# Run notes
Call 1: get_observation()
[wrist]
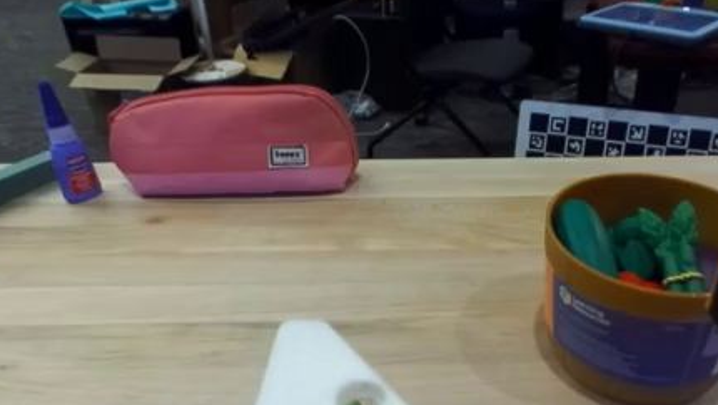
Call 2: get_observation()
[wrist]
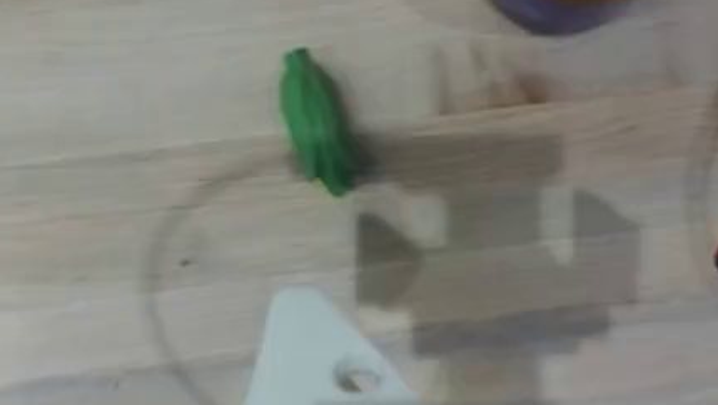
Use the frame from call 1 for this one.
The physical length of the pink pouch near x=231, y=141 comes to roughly 0.234m.
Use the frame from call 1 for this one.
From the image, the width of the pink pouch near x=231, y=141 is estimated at 0.103m.
